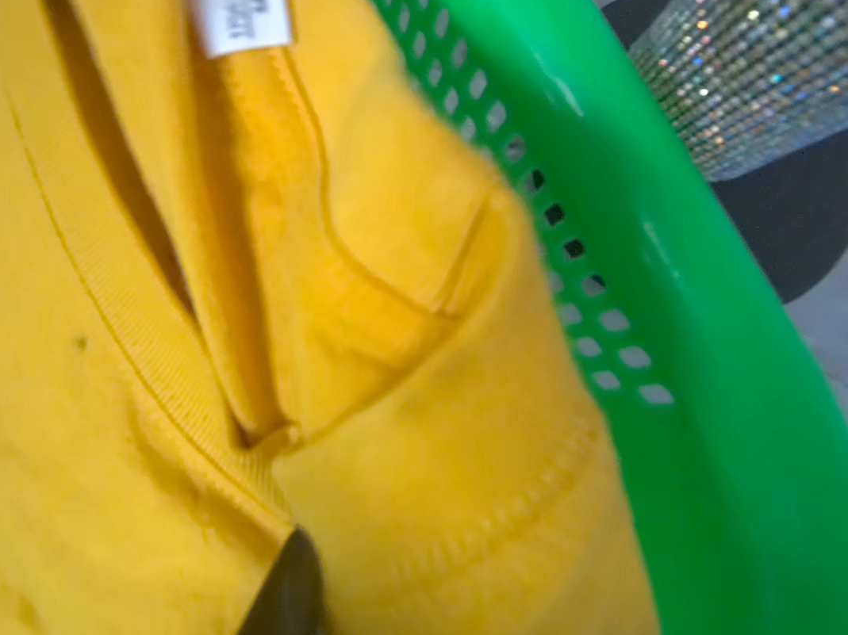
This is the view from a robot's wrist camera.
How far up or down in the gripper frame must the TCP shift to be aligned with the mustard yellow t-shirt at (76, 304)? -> The gripper should go 30 millimetres up.
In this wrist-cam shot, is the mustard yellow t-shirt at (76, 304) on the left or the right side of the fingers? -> It's left for the mustard yellow t-shirt at (76, 304).
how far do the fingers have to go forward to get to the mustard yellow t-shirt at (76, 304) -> That'd be 31 millimetres.
